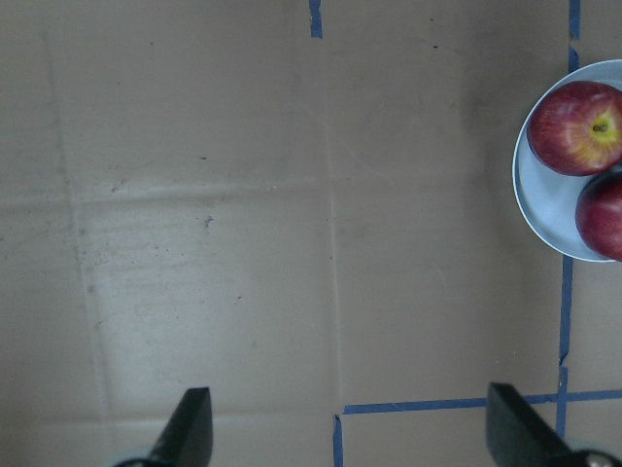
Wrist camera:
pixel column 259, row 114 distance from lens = 42 centimeters
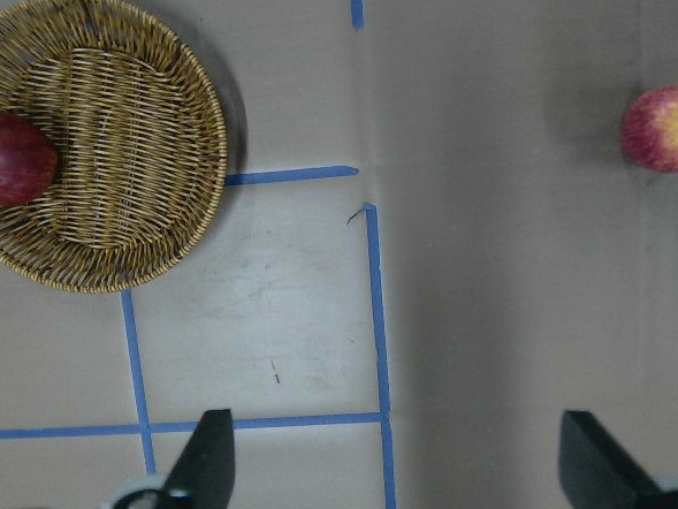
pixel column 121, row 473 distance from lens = 53 centimeters
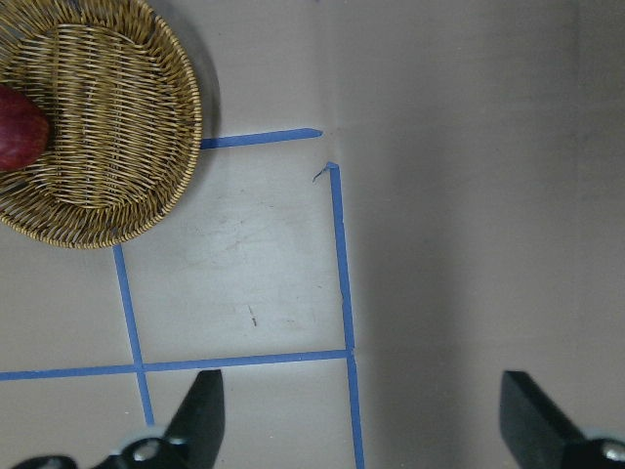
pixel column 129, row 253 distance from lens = 47 centimeters
